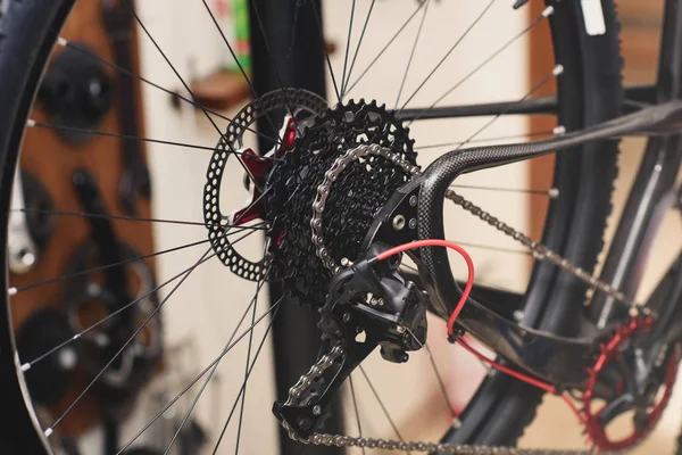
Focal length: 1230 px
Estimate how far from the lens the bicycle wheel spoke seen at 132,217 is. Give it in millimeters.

About 1019 mm.

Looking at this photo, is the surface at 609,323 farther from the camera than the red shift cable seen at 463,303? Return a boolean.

True

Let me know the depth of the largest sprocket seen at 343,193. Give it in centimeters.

About 98.4 cm.

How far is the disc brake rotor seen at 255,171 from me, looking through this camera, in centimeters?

About 100.5 cm.

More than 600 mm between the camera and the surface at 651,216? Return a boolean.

True

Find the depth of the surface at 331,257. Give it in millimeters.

About 990 mm.

